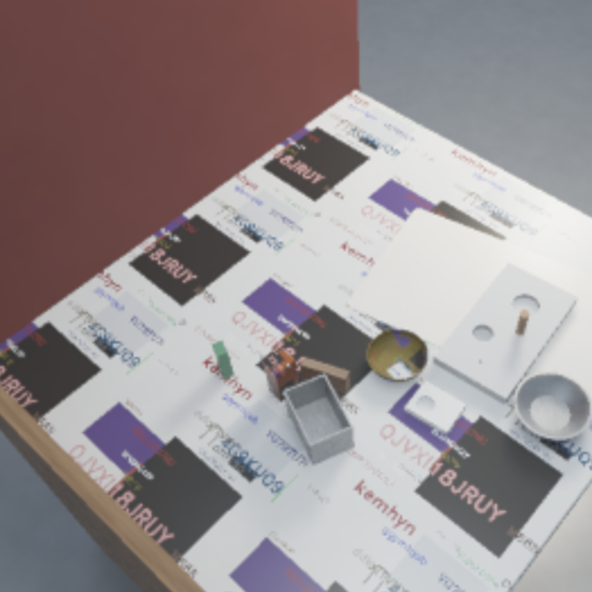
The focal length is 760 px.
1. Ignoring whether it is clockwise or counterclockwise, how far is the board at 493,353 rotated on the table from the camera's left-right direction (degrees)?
51 deg
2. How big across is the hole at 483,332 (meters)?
0.028 m
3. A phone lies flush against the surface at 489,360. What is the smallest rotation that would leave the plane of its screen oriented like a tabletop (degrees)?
0 deg
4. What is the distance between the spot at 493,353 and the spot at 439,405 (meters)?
0.104 m
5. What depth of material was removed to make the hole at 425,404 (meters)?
0.005 m
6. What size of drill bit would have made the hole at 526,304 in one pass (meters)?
0.038 m
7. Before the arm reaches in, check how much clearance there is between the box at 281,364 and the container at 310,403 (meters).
0.016 m
